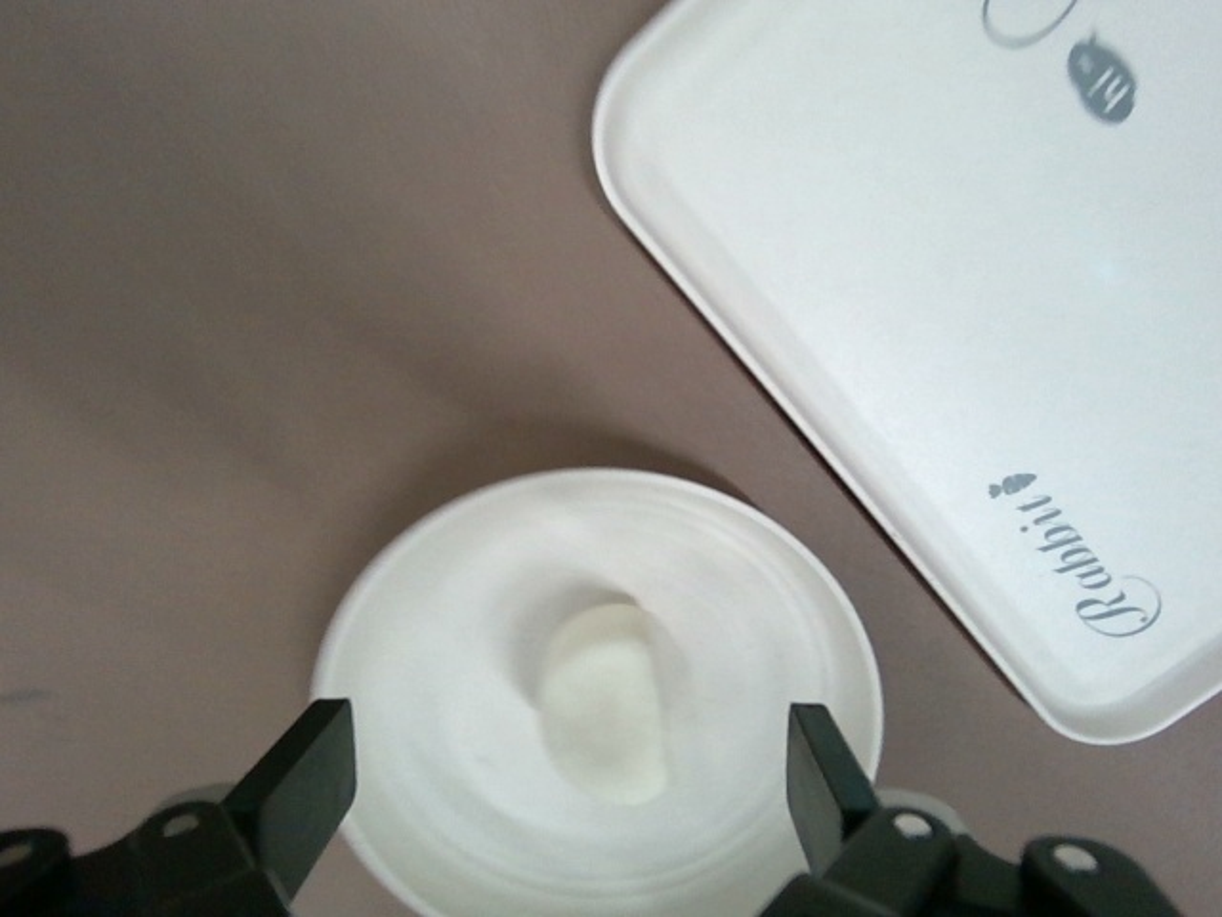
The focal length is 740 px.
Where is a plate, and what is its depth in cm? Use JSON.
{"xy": [428, 640], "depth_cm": 25.8}
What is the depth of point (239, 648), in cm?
27.4
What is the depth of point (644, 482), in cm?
23.5
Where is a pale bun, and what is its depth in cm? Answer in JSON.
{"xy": [611, 696], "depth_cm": 22.6}
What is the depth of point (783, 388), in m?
0.25
